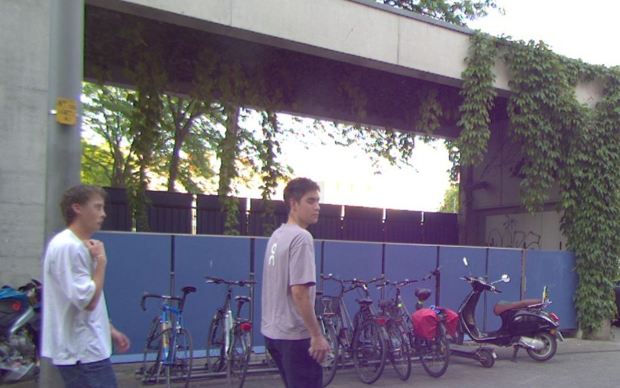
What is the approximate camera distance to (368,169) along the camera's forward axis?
830 inches

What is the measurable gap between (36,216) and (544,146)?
8658mm

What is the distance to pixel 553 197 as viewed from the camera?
10.5 m

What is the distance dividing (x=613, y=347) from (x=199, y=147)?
27.7 metres

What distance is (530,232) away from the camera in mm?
12179

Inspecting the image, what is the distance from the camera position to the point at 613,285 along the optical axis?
1265 cm

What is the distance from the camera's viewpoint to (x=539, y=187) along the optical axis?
406 inches

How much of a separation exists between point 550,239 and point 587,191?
1.54 m

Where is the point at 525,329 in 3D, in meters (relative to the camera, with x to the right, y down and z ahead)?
(3.04, 1.82, 7.94)

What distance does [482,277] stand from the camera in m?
9.64

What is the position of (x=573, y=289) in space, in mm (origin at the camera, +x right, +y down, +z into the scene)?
(4935, 1673, 10437)

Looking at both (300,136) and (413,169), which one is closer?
(413,169)

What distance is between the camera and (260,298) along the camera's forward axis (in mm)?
3577

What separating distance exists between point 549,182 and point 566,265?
1857 mm

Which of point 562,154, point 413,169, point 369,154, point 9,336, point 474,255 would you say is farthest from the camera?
point 369,154

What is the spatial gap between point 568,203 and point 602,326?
8.05ft

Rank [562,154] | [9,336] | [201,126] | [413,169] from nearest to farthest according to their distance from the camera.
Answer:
[9,336] < [562,154] < [413,169] < [201,126]

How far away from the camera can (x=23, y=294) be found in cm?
339

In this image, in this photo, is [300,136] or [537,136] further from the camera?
[300,136]

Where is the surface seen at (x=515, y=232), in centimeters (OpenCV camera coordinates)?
(454, 79, 1261)

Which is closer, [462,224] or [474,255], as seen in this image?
[474,255]

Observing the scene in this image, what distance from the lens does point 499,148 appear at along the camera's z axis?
13.0 meters

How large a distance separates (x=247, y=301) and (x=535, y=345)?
577cm
